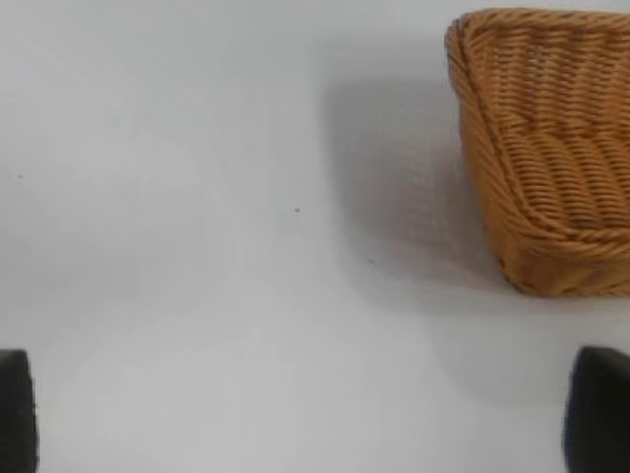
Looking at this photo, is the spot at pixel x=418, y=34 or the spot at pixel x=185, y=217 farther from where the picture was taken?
the spot at pixel x=418, y=34

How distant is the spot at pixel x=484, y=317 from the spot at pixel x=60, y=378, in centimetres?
23.1 centimetres

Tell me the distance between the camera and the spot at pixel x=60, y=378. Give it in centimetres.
39.8 centimetres

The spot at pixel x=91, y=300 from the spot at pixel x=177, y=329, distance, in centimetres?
5.0 centimetres

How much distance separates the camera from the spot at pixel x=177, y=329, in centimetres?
42.3 centimetres

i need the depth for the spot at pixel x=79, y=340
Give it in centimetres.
41.3 centimetres

